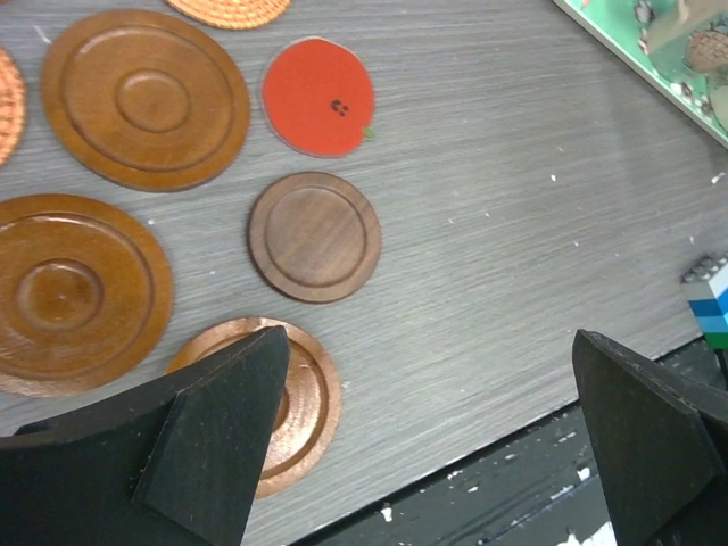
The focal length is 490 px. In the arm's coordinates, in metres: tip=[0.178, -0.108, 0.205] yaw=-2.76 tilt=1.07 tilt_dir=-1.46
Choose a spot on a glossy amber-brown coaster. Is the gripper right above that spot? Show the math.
Glossy amber-brown coaster: at (64, 279)
Where the gripper would land: (304, 337)
Gap right in the image: about -0.131 m
Gap up in the image: about 0.031 m
Image right, in the arm's axes = (cos(yaw), sin(yaw)) = (cos(-2.76), sin(-2.76)) = (-0.928, -0.372)
Image up, in the arm's axes = (-sin(yaw), cos(yaw)) = (0.372, -0.928)
Move = gap right * image right + gap up * image up = -0.131 * (-0.928, -0.372) + 0.031 * (0.372, -0.928) = (0.133, 0.020) m
New position = tip + move = (0.178, -0.108) + (0.133, 0.020) = (0.311, -0.088) m
Distance to move = sqrt(0.133^2 + 0.020^2) = 0.134 m
Lined up (within 0.02 m)? 0.134 >= 0.02, so no
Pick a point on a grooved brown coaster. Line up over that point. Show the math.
Grooved brown coaster: at (148, 108)
Where the gripper would land: (304, 337)
Gap right in the image: about -0.097 m
Gap up in the image: about 0.136 m
Image right, in the arm's axes = (cos(yaw), sin(yaw)) = (cos(-2.76), sin(-2.76)) = (-0.928, -0.372)
Image up, in the arm's axes = (-sin(yaw), cos(yaw)) = (0.372, -0.928)
Move = gap right * image right + gap up * image up = -0.097 * (-0.928, -0.372) + 0.136 * (0.372, -0.928) = (0.141, -0.090) m
New position = tip + move = (0.178, -0.108) + (0.141, -0.090) = (0.319, -0.198) m
Distance to move = sqrt(0.141^2 + (-0.090)^2) = 0.167 m
Already lined up (within 0.02 m)? 0.167 >= 0.02, so no
